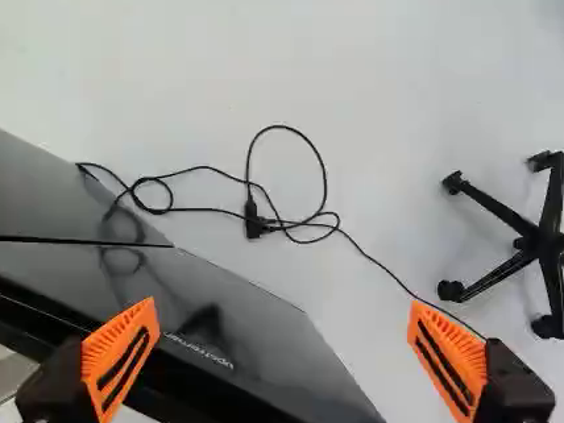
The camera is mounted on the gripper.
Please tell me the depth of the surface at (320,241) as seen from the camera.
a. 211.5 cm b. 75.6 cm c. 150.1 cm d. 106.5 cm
d.

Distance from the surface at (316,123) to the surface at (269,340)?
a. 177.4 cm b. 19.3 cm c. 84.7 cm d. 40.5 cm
c.

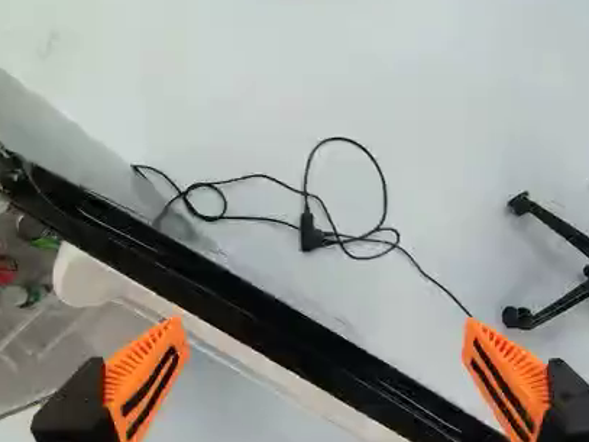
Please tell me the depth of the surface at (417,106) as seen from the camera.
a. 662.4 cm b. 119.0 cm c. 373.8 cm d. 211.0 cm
b.

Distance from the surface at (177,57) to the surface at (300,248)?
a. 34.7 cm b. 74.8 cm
b.

